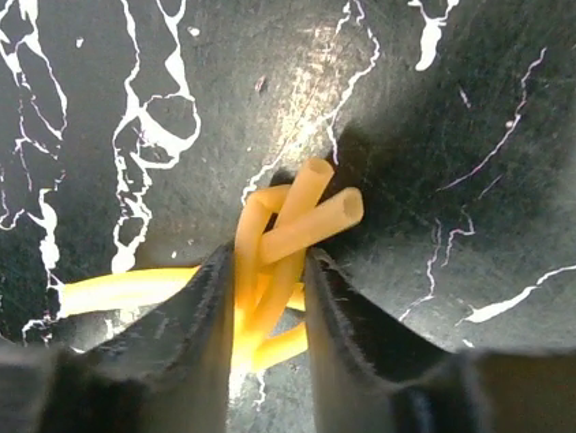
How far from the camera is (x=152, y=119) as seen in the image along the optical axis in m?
0.154

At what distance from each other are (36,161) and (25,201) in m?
0.020

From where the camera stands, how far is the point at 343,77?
128 mm

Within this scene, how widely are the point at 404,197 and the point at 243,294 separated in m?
0.050

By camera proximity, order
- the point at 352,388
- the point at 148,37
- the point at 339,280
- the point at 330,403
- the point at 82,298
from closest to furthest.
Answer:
the point at 352,388
the point at 330,403
the point at 339,280
the point at 148,37
the point at 82,298

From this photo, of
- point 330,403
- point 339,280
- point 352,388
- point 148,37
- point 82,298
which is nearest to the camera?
point 352,388

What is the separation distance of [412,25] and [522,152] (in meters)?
0.038

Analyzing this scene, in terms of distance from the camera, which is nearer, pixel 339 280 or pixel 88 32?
pixel 339 280

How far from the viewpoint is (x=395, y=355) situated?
77 mm

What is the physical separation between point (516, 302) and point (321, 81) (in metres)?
0.074

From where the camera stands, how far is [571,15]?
4.13 inches

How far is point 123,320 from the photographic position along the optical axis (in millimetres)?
199

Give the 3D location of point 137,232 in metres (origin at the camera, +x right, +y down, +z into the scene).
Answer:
(-0.050, 0.005, 0.177)

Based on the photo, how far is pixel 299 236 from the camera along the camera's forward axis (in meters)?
0.135

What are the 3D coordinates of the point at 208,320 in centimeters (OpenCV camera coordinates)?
(-1.4, 1.8, 9.5)

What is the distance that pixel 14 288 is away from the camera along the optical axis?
21.8 cm

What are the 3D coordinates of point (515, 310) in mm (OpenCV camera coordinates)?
(58, 24, 138)

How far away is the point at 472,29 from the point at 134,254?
0.415 ft

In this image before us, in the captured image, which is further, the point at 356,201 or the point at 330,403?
the point at 356,201

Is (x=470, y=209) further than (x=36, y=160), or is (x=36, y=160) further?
(x=36, y=160)

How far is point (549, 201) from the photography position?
0.123 metres

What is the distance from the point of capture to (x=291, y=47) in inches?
5.08
